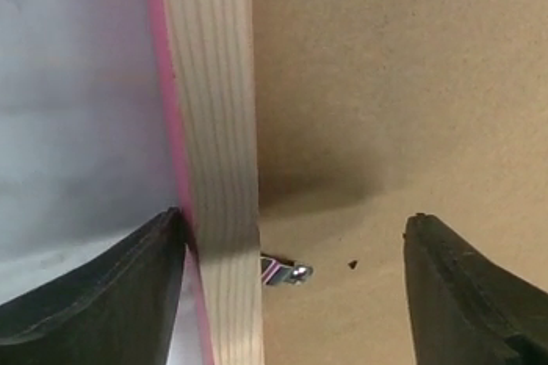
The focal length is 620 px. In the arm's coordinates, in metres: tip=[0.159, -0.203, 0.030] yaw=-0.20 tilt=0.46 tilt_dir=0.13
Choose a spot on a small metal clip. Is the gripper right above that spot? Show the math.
Small metal clip: at (276, 270)
Going straight down, the gripper lands at: (285, 202)
Error right in the picture ≈ -0.005 m
Error up in the picture ≈ -0.022 m
Picture right, in the arm's axes = (cos(yaw), sin(yaw)) = (cos(-0.20), sin(-0.20)) = (0.980, -0.199)
Picture up, in the arm's axes = (-sin(yaw), cos(yaw)) = (0.199, 0.980)
Move = error right · picture right + error up · picture up = -0.005 · (0.980, -0.199) + (-0.022) · (0.199, 0.980) = (-0.009, -0.021) m
Target = tip + move = (0.159, -0.203) + (-0.009, -0.021) = (0.150, -0.224) m
Length of the move = √((-0.009)² + (-0.021)²) = 0.023 m
Lined up (within 0.02 m)? 0.023 ≥ 0.02, so no
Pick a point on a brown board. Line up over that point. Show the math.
Brown board: at (539, 22)
Going straight down, the gripper lands at: (285, 202)
Error right in the picture ≈ 0.069 m
Error up in the picture ≈ 0.035 m
Picture right, in the arm's axes = (cos(yaw), sin(yaw)) = (cos(-0.20), sin(-0.20)) = (0.980, -0.199)
Picture up, in the arm's axes = (-sin(yaw), cos(yaw)) = (0.199, 0.980)
Move = error right · picture right + error up · picture up = 0.069 · (0.980, -0.199) + 0.035 · (0.199, 0.980) = (0.075, 0.021) m
Target = tip + move = (0.159, -0.203) + (0.075, 0.021) = (0.234, -0.182) m
Length of the move = √(0.075² + 0.021²) = 0.078 m
Lined up already (within 0.02 m)? 0.078 ≥ 0.02, so no
